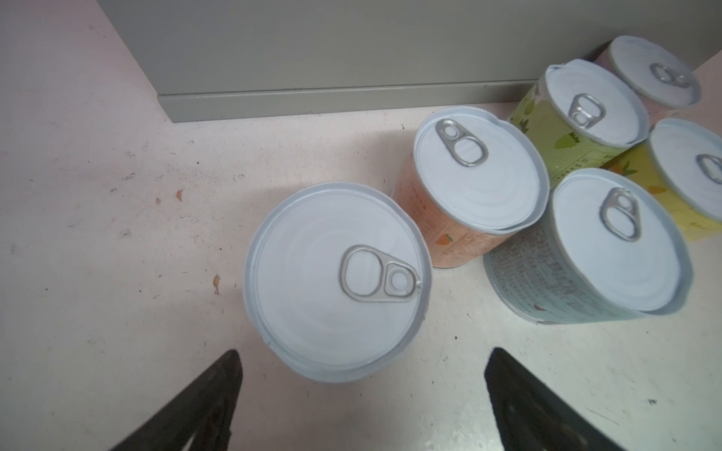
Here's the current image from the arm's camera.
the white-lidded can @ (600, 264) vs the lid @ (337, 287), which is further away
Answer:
white-lidded can
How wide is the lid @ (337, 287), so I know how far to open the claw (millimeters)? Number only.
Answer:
73
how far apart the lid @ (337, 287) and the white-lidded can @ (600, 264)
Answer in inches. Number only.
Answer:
5.0
